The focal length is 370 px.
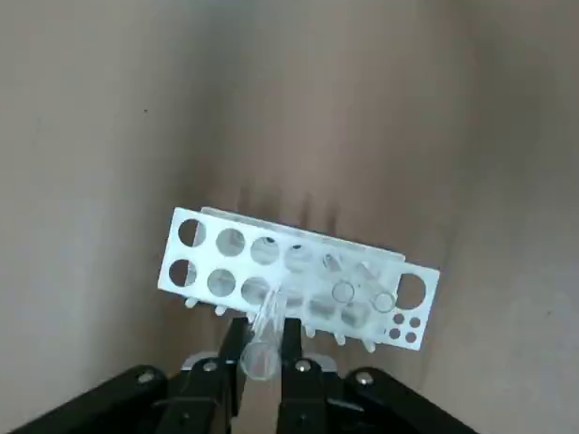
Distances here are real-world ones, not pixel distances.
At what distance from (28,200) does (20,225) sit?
2.9 centimetres

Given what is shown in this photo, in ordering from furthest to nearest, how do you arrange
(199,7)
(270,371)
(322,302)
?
(199,7) → (322,302) → (270,371)

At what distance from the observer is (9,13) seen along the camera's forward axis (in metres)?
0.383

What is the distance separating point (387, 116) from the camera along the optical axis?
387 millimetres

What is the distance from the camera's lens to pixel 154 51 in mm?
384

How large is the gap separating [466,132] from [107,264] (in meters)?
0.413

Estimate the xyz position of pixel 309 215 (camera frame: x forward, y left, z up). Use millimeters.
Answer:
(391, -21, 2)

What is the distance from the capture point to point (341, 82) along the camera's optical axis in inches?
15.19

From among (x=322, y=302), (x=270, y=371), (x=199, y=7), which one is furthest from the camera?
(x=199, y=7)

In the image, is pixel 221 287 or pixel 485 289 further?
pixel 485 289

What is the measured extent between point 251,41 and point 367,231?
0.773 ft

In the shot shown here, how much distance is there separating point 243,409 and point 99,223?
0.843 feet

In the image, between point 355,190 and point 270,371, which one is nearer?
point 270,371

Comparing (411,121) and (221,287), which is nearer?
(221,287)

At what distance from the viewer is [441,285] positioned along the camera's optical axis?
0.395 metres

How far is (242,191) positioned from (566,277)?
36.4cm

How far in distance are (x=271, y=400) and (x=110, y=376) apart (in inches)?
7.10

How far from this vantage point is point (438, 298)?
395 millimetres

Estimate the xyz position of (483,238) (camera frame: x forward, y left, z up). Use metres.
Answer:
(0.393, -0.210, -0.023)

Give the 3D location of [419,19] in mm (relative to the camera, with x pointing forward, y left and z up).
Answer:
(384, -137, 209)

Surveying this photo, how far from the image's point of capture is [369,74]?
0.386 meters

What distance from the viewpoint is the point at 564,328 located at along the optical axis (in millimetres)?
397

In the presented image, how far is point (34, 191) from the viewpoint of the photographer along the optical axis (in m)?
0.389
